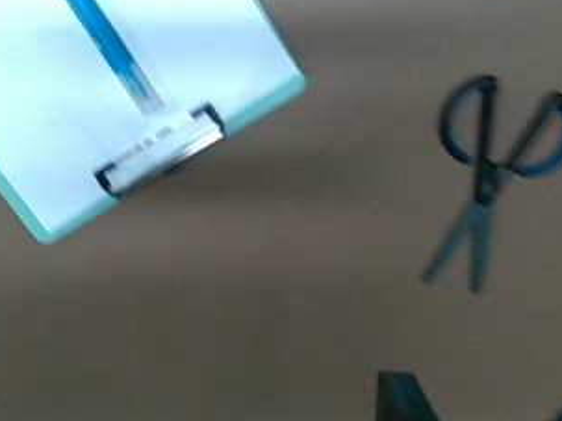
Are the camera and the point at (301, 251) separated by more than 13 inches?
Yes
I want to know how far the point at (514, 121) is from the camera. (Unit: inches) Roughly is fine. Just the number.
20
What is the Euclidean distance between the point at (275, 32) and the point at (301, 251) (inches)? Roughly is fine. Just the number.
6
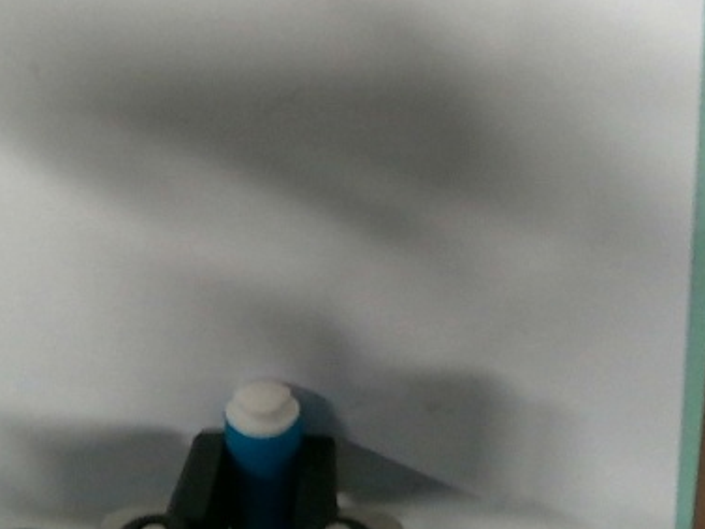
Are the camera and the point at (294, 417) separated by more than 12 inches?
No
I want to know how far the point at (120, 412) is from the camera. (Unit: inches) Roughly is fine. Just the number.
6
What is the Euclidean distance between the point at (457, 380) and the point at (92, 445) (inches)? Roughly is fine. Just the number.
3
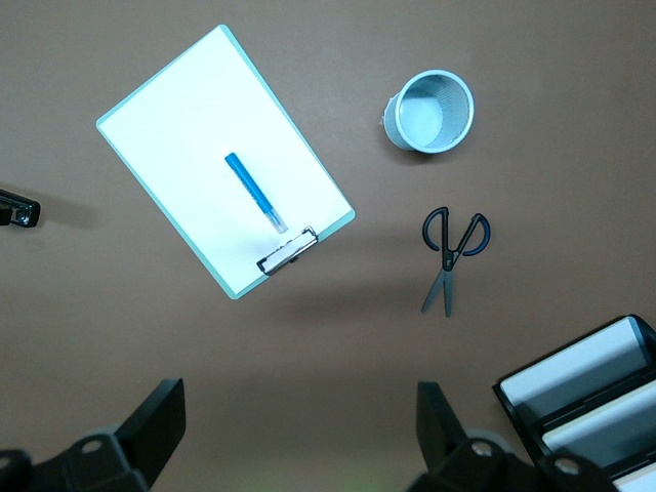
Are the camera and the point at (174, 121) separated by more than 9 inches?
Yes
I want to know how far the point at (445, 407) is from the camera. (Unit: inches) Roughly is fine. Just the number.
5
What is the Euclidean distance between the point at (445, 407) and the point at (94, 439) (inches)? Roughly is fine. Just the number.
4
